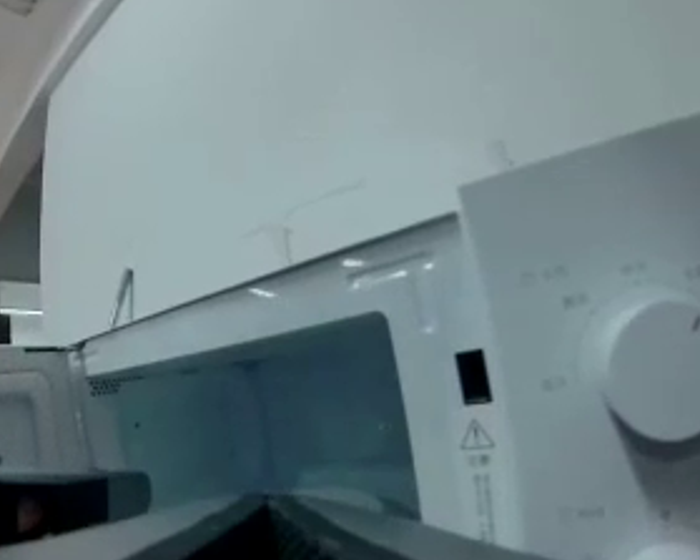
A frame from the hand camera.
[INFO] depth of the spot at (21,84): 1.593 metres
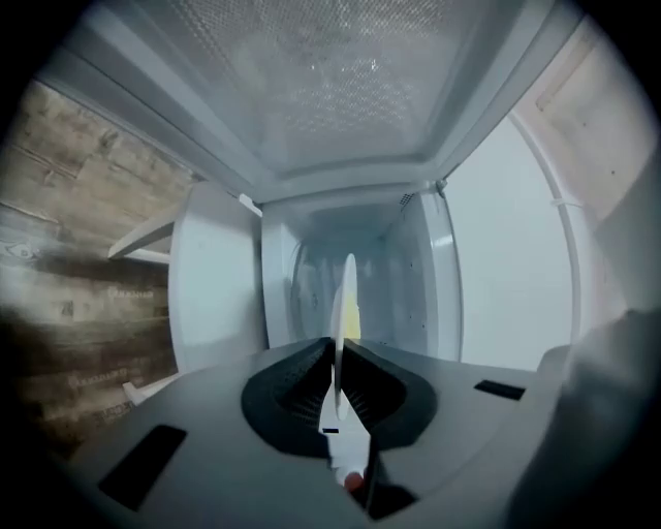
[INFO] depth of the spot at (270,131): 0.077 metres
